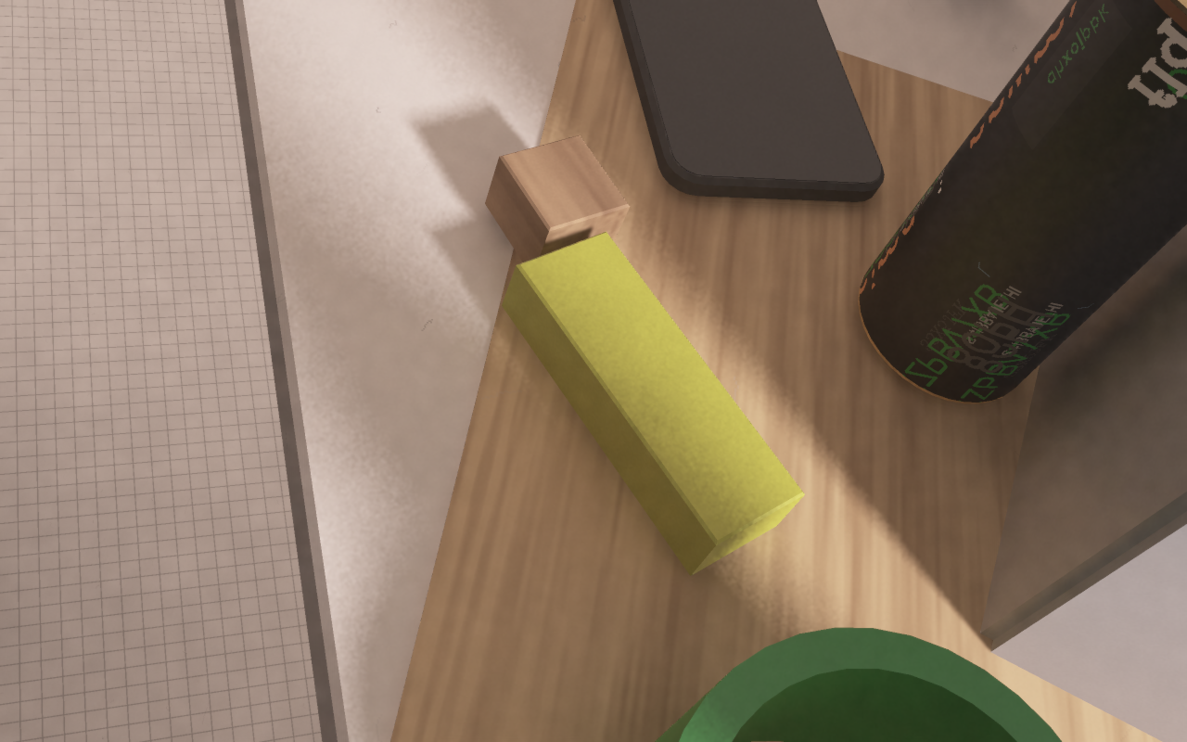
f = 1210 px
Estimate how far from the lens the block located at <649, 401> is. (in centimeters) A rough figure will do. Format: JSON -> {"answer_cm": 29}
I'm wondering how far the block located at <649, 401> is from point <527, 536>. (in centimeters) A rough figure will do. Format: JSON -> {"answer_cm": 4}
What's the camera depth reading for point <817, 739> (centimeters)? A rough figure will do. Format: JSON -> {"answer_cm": 27}
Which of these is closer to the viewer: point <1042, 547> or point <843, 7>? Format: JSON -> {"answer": "point <1042, 547>"}
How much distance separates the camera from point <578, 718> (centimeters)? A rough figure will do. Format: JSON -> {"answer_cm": 26}
